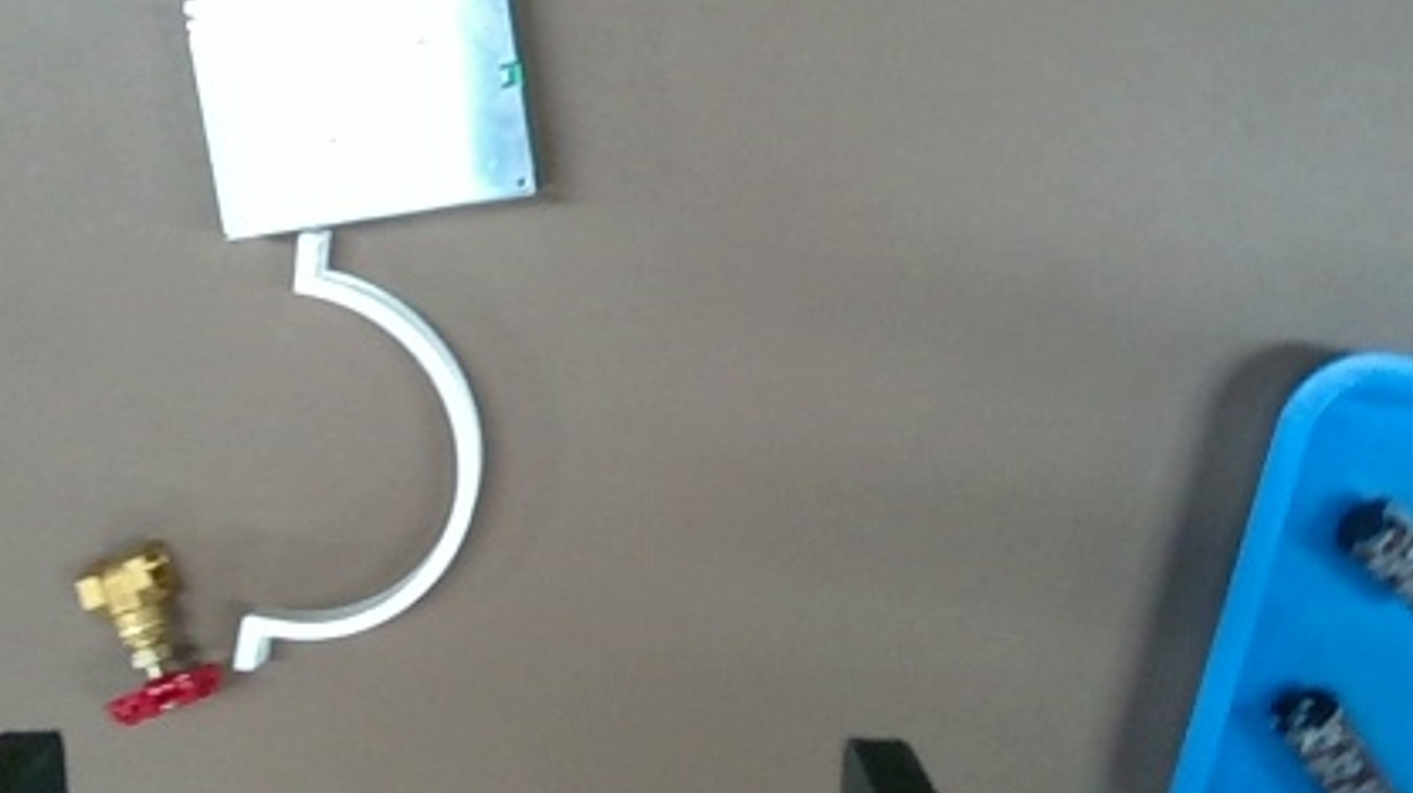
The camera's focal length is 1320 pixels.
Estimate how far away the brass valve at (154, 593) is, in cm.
57.0
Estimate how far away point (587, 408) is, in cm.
57.8
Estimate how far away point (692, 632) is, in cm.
58.9
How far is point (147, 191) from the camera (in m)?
0.578
